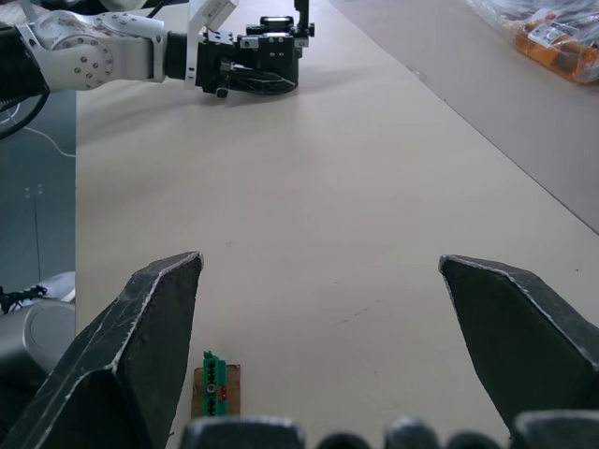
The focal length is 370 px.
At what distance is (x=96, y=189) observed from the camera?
32.7 cm

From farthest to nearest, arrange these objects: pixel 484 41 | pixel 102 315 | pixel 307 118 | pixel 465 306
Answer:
pixel 484 41, pixel 307 118, pixel 465 306, pixel 102 315

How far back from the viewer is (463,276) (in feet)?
0.303

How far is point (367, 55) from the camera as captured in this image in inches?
19.48

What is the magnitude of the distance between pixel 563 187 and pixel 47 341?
0.498 metres

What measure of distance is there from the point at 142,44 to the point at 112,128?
92 millimetres

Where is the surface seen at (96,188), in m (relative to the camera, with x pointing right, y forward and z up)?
(-0.180, 0.328, 0.032)

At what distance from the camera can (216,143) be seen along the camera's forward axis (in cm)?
36.9

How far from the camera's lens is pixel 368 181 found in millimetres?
331

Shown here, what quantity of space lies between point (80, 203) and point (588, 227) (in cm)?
42.5

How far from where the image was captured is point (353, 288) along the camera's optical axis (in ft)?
0.841

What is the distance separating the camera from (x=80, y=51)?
33.7 centimetres

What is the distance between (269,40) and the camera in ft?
1.285

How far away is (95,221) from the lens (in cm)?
30.1

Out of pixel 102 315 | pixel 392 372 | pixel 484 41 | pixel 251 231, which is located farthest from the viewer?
pixel 484 41

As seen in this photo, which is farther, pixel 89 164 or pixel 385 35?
pixel 385 35

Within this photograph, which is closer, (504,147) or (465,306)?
(465,306)

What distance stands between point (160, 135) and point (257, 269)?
0.202 metres

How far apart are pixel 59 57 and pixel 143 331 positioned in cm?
36.9

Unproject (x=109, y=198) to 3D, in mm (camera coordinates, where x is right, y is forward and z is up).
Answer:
(-163, 318, 22)

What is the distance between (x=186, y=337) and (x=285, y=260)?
0.183 m

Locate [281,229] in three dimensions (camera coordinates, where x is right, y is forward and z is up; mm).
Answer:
(-13, 293, -4)

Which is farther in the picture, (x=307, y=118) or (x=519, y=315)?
(x=307, y=118)
